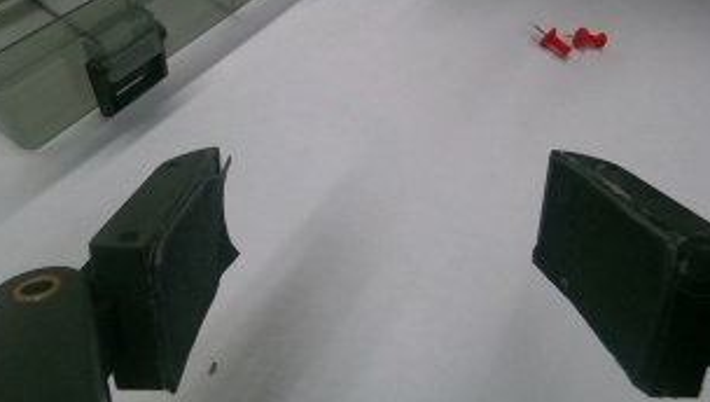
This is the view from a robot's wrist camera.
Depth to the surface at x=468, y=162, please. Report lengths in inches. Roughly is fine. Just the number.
7
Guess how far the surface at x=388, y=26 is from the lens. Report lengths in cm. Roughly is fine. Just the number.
22
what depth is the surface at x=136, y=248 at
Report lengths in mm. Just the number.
66
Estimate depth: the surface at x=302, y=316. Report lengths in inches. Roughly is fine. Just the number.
6
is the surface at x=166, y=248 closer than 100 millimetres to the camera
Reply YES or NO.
YES
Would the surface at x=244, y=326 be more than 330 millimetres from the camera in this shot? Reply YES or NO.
NO
